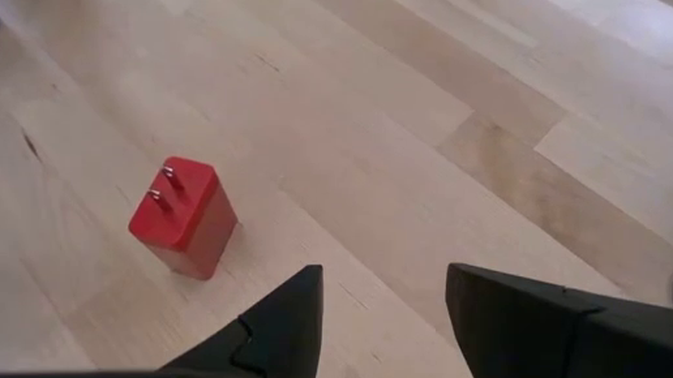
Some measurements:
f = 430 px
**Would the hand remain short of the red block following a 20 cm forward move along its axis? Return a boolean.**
False

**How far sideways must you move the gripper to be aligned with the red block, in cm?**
9.1 cm left.

